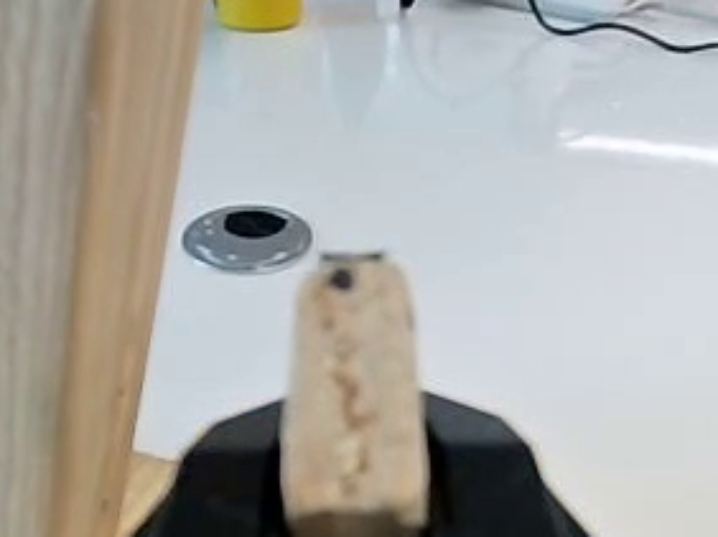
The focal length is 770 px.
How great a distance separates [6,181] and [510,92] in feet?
1.40

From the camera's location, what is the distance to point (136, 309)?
126 mm

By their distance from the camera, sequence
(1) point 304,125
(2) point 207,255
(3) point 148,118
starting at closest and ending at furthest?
1. (3) point 148,118
2. (2) point 207,255
3. (1) point 304,125

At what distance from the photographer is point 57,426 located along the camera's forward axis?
124 millimetres

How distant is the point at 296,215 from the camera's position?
0.36 metres

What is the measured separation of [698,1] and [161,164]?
26.10 inches

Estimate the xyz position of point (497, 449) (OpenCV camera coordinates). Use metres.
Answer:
(0.014, 0.018, 0.077)

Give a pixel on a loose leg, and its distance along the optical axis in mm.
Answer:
(355,385), 78 mm

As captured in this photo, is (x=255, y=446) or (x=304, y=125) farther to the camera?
(x=304, y=125)

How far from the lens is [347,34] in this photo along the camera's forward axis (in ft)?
1.95

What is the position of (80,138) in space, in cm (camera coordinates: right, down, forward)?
(-3.6, -1.6, 10.2)

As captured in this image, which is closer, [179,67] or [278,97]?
[179,67]

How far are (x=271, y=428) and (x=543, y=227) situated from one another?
29.3 centimetres

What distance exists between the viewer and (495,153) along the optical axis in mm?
425

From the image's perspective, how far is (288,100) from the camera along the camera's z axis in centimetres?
48.5

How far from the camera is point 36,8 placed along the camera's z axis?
0.317ft

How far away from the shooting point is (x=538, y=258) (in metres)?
0.34

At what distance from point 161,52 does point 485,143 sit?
0.34m
